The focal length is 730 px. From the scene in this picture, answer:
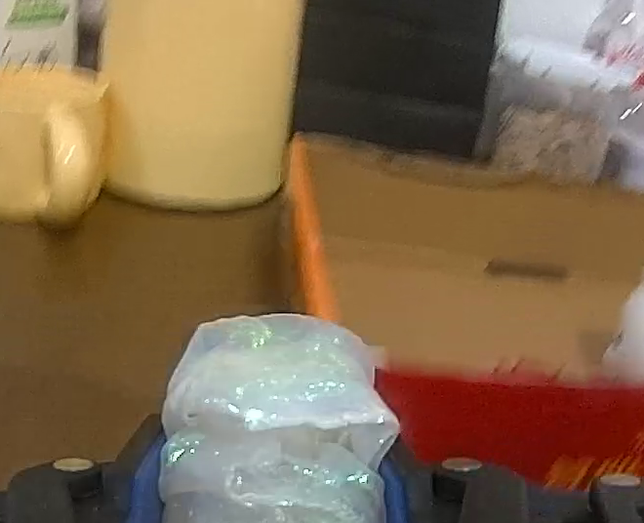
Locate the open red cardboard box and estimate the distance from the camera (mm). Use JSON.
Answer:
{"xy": [618, 432], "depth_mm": 239}

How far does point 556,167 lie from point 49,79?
0.42 meters

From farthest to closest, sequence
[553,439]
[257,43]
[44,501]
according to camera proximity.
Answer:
1. [257,43]
2. [553,439]
3. [44,501]

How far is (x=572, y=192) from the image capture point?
44.4 centimetres

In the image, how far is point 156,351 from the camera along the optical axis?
1.088 feet

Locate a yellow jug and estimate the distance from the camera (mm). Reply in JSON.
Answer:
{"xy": [208, 21], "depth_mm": 436}

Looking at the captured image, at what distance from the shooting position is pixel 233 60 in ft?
1.49

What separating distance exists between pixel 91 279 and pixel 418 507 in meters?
0.31

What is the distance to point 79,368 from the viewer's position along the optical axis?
310mm

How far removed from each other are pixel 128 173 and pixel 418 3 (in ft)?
0.91

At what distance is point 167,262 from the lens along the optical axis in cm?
41.2

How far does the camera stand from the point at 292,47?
49.0 centimetres

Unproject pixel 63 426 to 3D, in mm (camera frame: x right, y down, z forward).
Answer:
(-102, 66, 272)

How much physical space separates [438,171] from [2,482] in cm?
29.9

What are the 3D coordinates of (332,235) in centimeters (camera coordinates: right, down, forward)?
(0.6, -1.6, 44.5)

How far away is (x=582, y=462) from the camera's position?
245mm

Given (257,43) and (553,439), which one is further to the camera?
(257,43)

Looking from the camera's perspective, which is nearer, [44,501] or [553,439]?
[44,501]

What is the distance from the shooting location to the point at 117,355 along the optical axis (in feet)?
1.06
